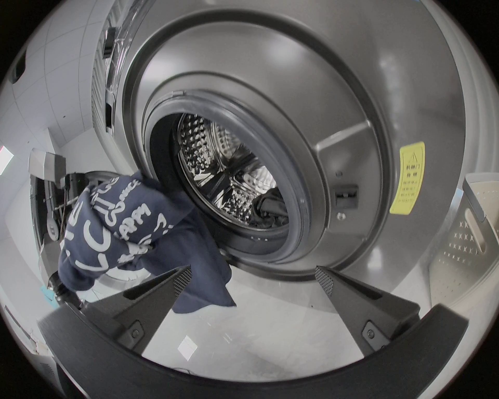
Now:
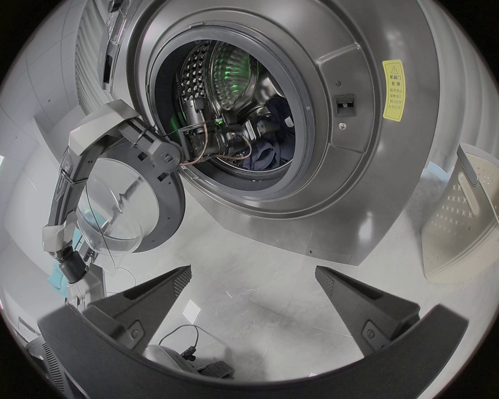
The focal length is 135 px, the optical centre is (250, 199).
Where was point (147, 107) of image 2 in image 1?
[146, 161]
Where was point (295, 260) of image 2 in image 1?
[296, 312]
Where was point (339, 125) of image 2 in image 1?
[338, 215]
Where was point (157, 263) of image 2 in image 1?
hidden
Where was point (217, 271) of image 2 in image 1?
[214, 318]
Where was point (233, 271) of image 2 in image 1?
[231, 320]
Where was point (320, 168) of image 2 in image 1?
[316, 248]
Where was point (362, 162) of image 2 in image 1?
[361, 247]
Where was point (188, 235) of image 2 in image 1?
hidden
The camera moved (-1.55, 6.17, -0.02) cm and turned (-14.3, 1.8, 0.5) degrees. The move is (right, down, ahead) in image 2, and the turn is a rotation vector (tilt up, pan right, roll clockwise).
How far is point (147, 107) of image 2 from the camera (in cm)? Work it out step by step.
Same point in image 1: (146, 161)
Lens distortion: too large to triangulate
Depth by eye ≈ 21.8 cm
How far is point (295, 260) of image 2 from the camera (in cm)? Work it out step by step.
Same point in image 1: (296, 312)
Lens distortion: too large to triangulate
Depth by eye ≈ 45.2 cm
